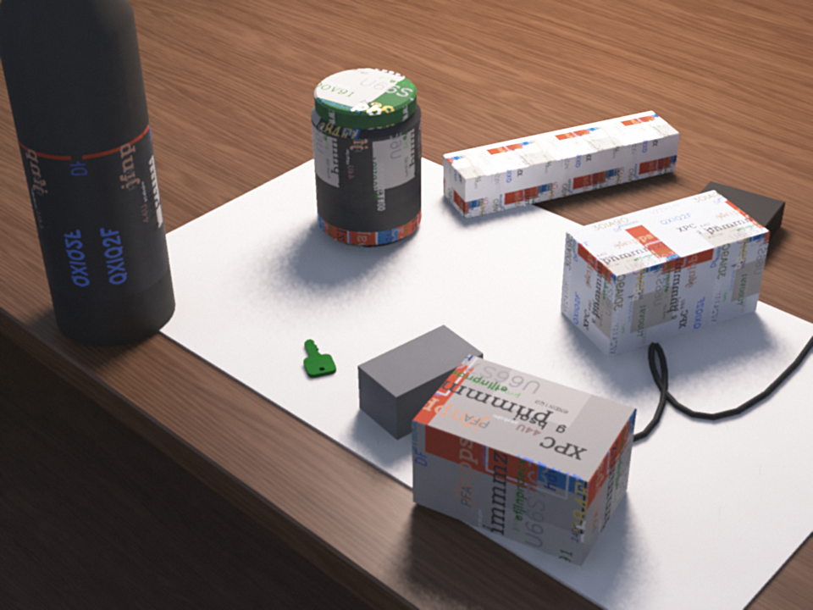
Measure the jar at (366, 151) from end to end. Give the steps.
True size ≈ 14.0 cm
Edge pixels: (366, 69), (366, 246)
Size in pixels = 246 - 69 = 177 px
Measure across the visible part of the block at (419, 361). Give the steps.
True size ≈ 8.1 cm
Edge pixels: (368, 415), (451, 330)
Size in pixels = √((451 - 368)² + (415 - 330)²) = 119 px
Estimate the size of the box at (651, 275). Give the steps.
True size ≈ 15.2 cm
Edge pixels: (560, 301), (768, 244)
Size in pixels = √((768 - 560)² + (301 - 244)²) = 216 px
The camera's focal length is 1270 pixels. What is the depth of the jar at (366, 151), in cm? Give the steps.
Distance from the camera = focal length · true size / size in pixels = 1270 · 14.0 / 177 = 100.5 cm
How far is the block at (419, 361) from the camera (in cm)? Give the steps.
Distance from the camera = focal length · true size / size in pixels = 1270 · 8.1 / 119 = 86.4 cm
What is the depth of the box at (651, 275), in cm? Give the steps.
Distance from the camera = focal length · true size / size in pixels = 1270 · 15.2 / 216 = 89.4 cm
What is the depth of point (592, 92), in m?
1.246
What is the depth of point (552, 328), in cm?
92.6
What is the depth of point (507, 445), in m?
0.724
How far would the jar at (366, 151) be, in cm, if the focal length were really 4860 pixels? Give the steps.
Distance from the camera = focal length · true size / size in pixels = 4860 · 14.0 / 177 = 384.4 cm
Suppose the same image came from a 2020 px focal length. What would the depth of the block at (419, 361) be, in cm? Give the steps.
Distance from the camera = focal length · true size / size in pixels = 2020 · 8.1 / 119 = 137.5 cm
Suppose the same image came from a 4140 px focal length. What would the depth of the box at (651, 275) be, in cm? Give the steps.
Distance from the camera = focal length · true size / size in pixels = 4140 · 15.2 / 216 = 291.3 cm
